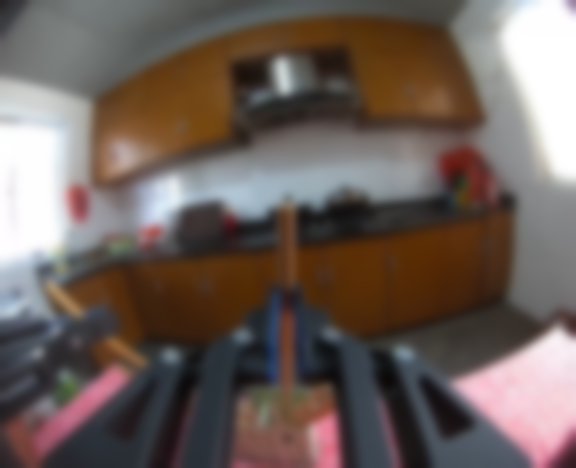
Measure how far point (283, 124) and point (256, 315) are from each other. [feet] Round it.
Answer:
around 6 feet
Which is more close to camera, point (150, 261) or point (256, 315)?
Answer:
point (256, 315)
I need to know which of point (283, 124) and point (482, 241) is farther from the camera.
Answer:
point (283, 124)
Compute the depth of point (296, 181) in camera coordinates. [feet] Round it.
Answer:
around 6 feet
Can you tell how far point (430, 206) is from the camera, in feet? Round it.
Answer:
around 6 feet
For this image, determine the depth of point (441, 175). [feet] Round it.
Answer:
around 5 feet
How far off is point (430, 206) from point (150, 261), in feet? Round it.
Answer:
around 7 feet
